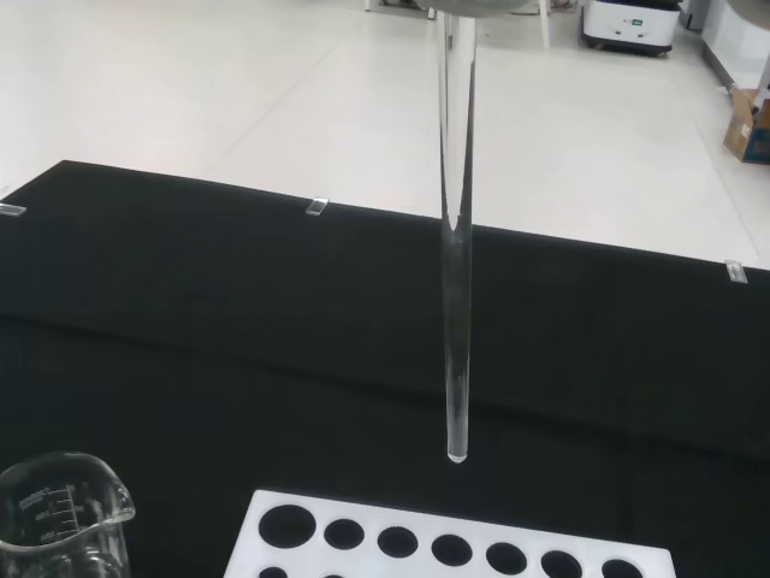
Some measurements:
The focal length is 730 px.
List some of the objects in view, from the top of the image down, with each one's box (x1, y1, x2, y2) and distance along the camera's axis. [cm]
1. white mobile robot: [581, 0, 680, 57]; 437.7 cm
2. clear plastic clip: [306, 197, 328, 216]; 91.7 cm
3. clear plastic clip: [0, 204, 26, 217]; 83.6 cm
4. clear plastic clip: [725, 260, 748, 284]; 85.9 cm
5. clear glass beaker: [0, 453, 135, 578]; 43.1 cm

